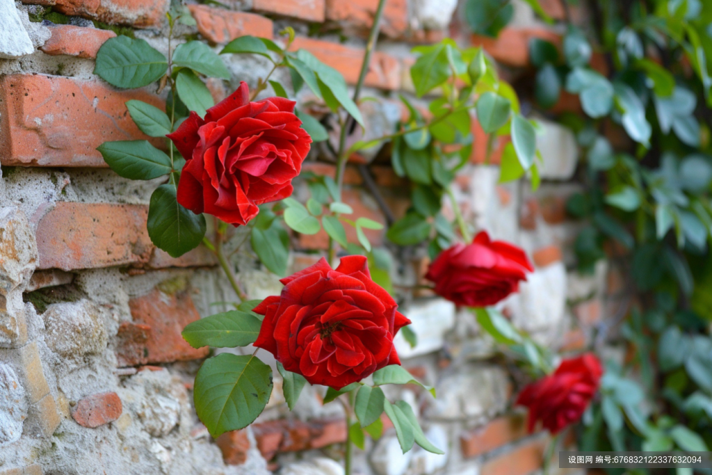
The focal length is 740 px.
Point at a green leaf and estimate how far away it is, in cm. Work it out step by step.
Position in the image: (231, 391)
Edge pixels: (203, 423), (259, 360)
Size in the image = √((259 − 203)² + (423 − 360)²) = 84 px
Actual size ≈ 5.1 cm
Depth = focal length × actual size ÷ size in the image = 740 × 5.1 ÷ 84 = 44.9 cm
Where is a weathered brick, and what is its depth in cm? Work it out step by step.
Position in the image: (92, 236)
Edge pixels: (37, 240), (147, 231)
Size in the image = √((147 − 37)² + (240 − 231)²) = 110 px
Actual size ≈ 7.2 cm
Depth = focal length × actual size ÷ size in the image = 740 × 7.2 ÷ 110 = 48.4 cm
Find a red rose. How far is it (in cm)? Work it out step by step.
Position in the image: (331, 324)
Edge pixels: (263, 324), (409, 323)
Size in the image = √((409 − 263)² + (324 − 323)²) = 146 px
Actual size ≈ 8.5 cm
Depth = focal length × actual size ÷ size in the image = 740 × 8.5 ÷ 146 = 43.1 cm
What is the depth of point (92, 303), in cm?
49.8
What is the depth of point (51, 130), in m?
0.465
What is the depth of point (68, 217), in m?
0.479
